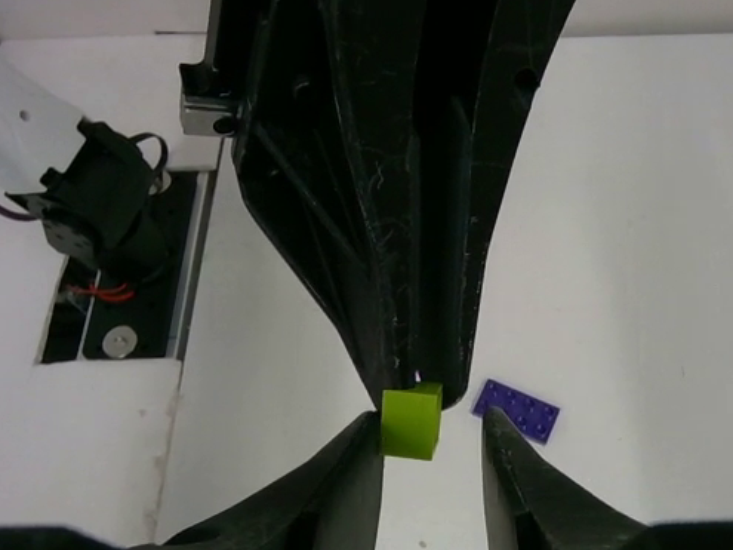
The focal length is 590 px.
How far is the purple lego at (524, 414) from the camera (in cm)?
46.9
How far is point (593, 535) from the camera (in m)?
0.072
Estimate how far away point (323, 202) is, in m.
0.146
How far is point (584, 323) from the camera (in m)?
0.504
